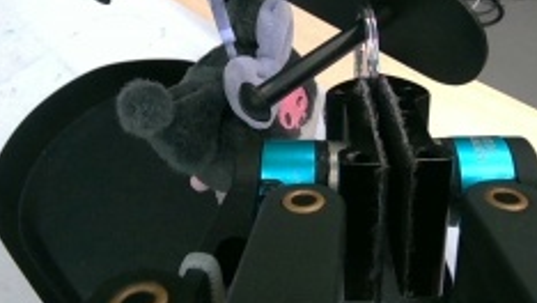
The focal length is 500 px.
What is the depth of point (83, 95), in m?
0.349
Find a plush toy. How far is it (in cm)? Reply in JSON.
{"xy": [180, 115], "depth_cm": 15.5}
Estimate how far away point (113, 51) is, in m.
0.404
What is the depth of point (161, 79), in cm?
35.4
